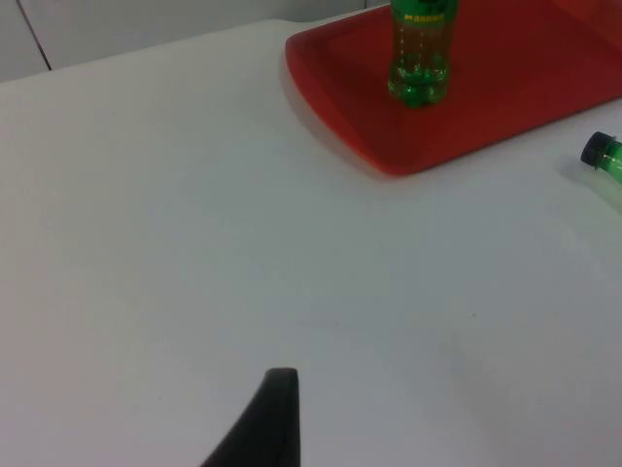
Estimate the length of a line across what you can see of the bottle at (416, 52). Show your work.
Real span: about 5.3 cm
Opposite edges: (393, 51), (448, 54)
Span in pixels = sqrt((448 - 393)^2 + (54 - 51)^2) = 55 px
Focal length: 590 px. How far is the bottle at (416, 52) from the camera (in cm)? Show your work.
Depth = focal length * real span / span in pixels = 590 * 5.3 / 55 = 56.9 cm
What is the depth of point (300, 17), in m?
0.764
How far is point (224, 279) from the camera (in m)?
0.494
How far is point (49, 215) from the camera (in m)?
0.553
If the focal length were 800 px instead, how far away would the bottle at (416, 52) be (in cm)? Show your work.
Depth = focal length * real span / span in pixels = 800 * 5.3 / 55 = 77.1 cm
